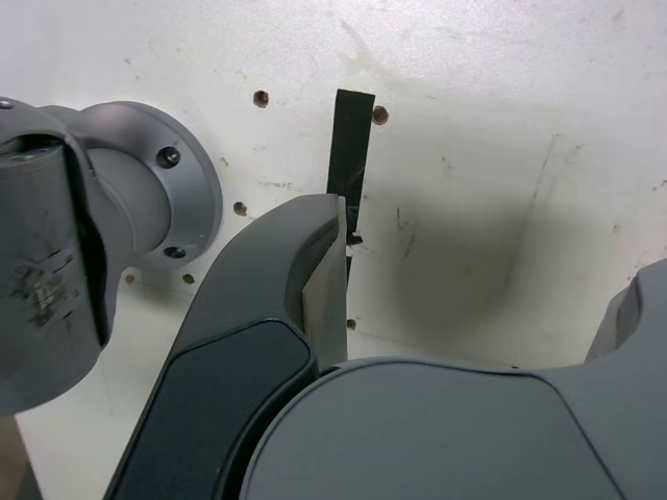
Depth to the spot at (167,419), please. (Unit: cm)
about 6.2cm
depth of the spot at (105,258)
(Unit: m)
about 0.179m
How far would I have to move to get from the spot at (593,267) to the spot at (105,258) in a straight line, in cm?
about 24.9cm
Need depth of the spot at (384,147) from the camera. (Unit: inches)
about 8.5in
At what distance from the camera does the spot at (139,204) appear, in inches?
about 8.2in
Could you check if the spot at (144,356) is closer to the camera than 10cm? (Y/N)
N
